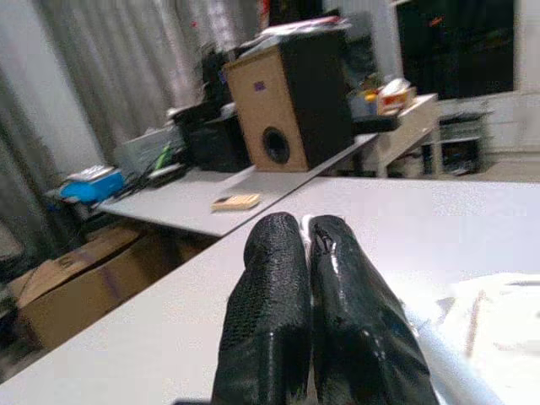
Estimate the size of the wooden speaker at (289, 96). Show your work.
Actual size ≈ 32.2 cm
Opposite edges: (283, 42), (299, 171)
Size in pixels = √((299 − 283)² + (171 − 42)²) = 130 px
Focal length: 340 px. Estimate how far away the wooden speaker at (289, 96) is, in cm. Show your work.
Depth = focal length × actual size / size in pixels = 340 × 32.2 / 130 = 84.2 cm
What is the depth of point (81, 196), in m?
1.248
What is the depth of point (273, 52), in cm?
80.8
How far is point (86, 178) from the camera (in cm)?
127.5
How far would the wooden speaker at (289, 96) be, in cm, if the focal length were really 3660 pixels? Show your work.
Depth = focal length × actual size / size in pixels = 3660 × 32.2 / 130 = 906.6 cm
